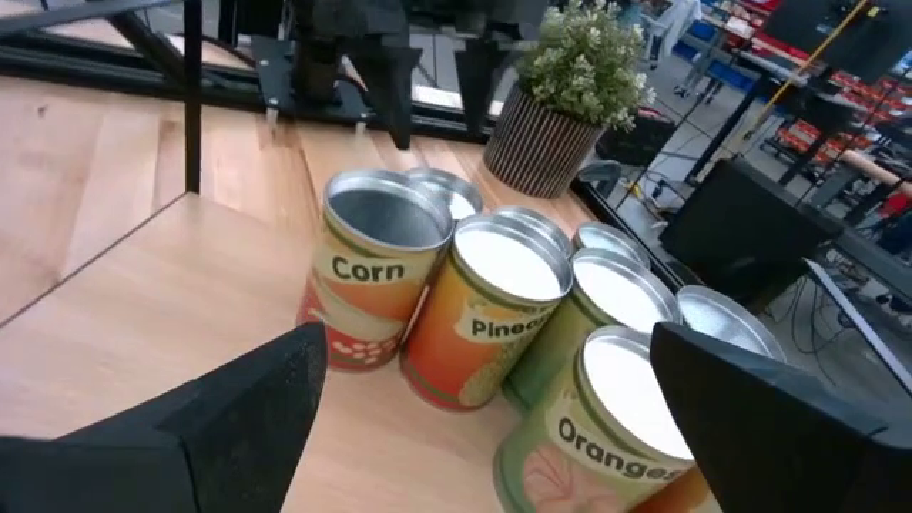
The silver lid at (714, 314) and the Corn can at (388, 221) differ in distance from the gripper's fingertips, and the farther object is the silver lid.
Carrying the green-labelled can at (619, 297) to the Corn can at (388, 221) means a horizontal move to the left in the frame.
